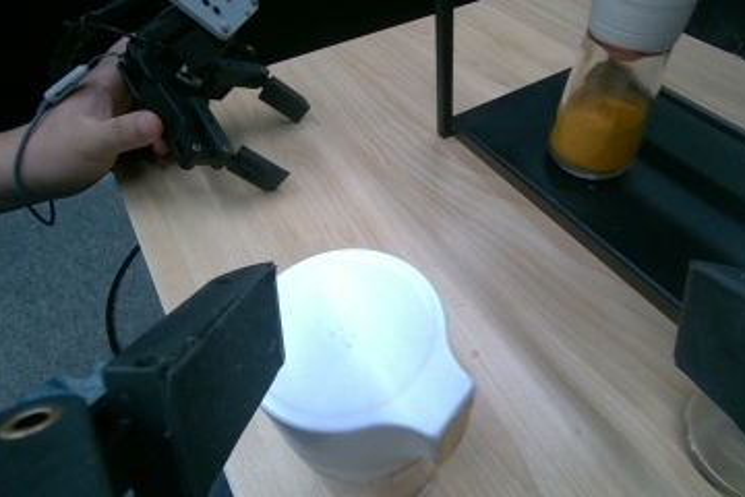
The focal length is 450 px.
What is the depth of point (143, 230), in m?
0.326
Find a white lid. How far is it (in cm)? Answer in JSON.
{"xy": [636, 25], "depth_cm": 25.0}
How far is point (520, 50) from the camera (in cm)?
49.5
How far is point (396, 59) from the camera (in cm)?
48.3
